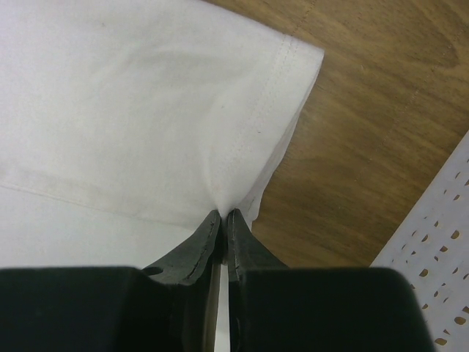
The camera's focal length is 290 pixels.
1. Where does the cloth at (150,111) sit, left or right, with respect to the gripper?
left
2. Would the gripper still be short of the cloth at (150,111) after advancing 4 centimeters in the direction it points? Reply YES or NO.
NO
